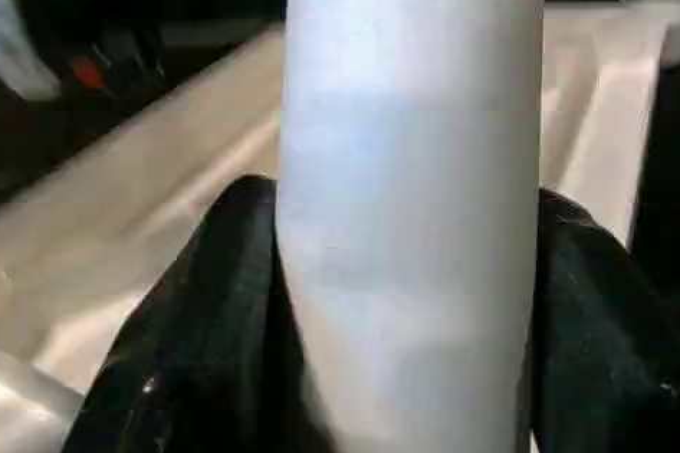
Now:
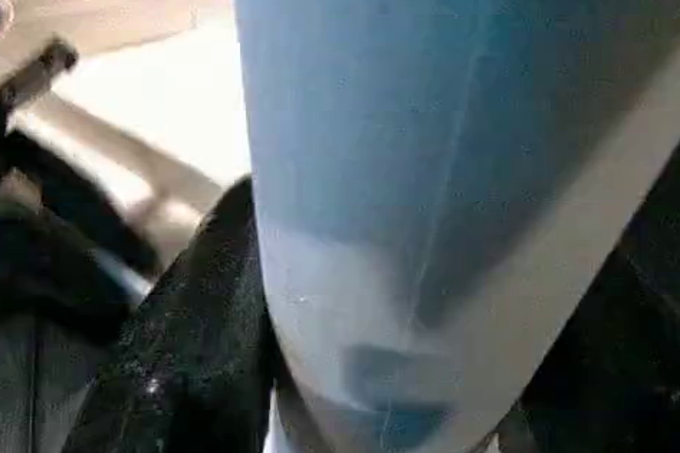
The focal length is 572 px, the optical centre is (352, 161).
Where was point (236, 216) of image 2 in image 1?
on the gripper
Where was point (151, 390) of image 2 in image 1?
on the gripper
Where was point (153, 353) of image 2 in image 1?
on the gripper
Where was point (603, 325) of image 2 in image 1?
on the gripper
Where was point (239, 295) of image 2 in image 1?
on the gripper
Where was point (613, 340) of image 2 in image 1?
on the gripper
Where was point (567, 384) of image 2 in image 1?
on the gripper
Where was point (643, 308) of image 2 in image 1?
on the gripper
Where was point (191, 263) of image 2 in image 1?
on the gripper
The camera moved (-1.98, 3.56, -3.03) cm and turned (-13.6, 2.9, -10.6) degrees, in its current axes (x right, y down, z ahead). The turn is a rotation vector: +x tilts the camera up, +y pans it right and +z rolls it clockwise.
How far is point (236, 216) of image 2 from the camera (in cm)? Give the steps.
Match in image 1: it moves with the camera, so can't triangulate
Depth: about 8.1 cm
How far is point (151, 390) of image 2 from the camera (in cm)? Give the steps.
Match in image 1: it moves with the camera, so can't triangulate
Depth: about 5.7 cm
